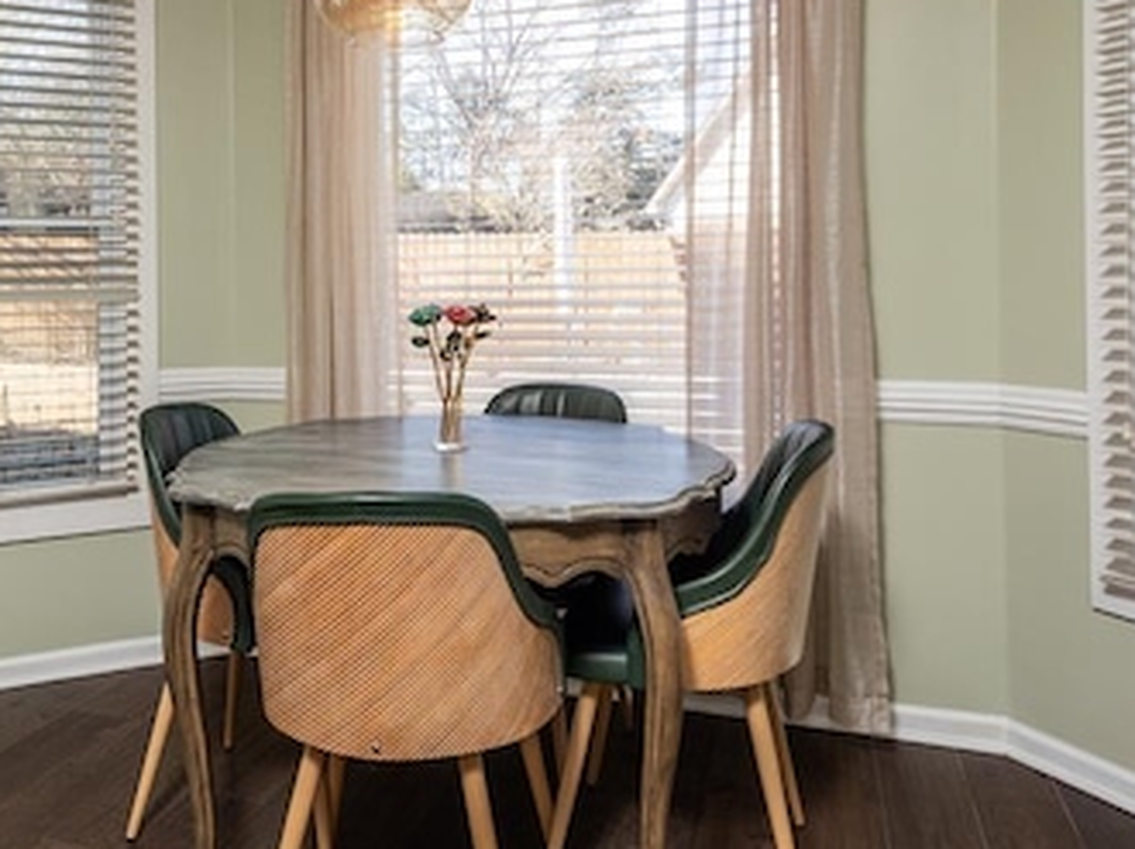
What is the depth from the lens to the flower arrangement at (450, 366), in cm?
253.8
